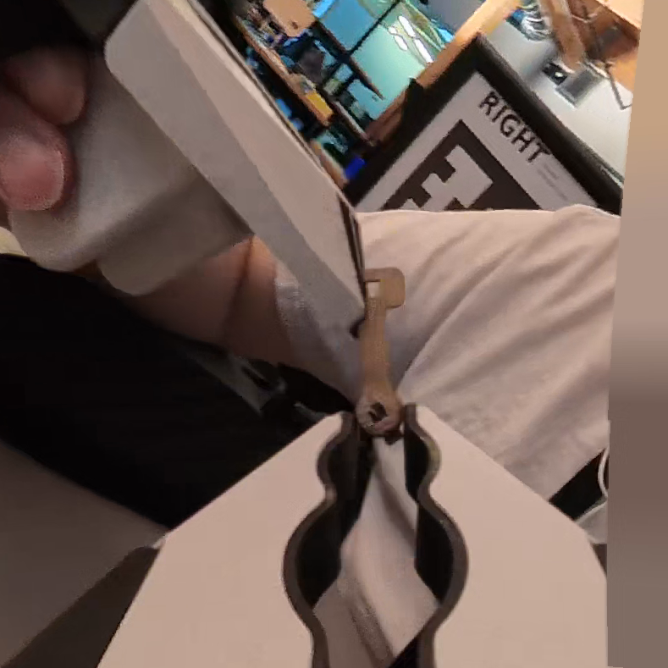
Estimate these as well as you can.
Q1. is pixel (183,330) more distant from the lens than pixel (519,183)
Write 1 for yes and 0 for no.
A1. 0

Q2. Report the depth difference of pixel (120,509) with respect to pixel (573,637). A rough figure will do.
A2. Estimated 0.20 m.

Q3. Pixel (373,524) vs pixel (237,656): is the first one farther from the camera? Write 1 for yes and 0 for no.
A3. 1

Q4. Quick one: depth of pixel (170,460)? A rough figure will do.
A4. The camera is 0.30 m from pixel (170,460).

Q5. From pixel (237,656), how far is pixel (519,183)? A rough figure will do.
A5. My estimate is 0.76 m.

